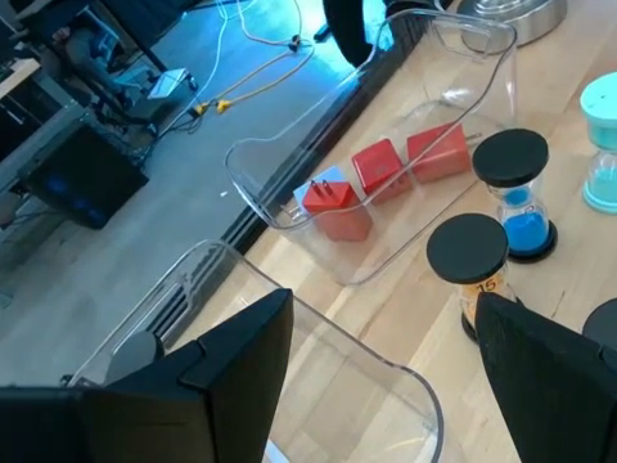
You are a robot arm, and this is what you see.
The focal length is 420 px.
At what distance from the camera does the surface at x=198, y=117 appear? 9.8 ft.
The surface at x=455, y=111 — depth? 1.5 ft.
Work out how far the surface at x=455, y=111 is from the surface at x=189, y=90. 10.6 ft.
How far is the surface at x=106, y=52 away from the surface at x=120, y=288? 7.2 ft.
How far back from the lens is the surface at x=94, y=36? 10.9 ft.
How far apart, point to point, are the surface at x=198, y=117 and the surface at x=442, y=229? 9.8 ft.
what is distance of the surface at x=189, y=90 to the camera 11.0 ft.
